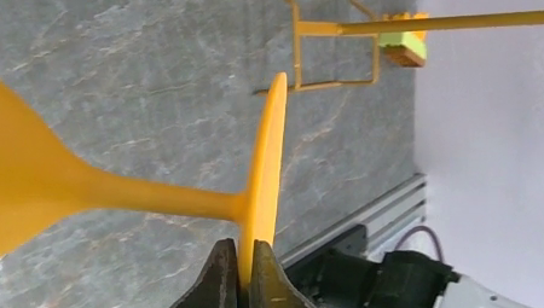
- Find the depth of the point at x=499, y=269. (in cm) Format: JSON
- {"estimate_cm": 79.9}
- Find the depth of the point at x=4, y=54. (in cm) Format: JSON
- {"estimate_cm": 30.3}
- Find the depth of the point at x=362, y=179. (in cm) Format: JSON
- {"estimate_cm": 67.3}
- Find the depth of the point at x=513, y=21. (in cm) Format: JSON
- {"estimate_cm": 40.8}
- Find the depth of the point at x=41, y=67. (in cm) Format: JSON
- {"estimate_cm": 32.2}
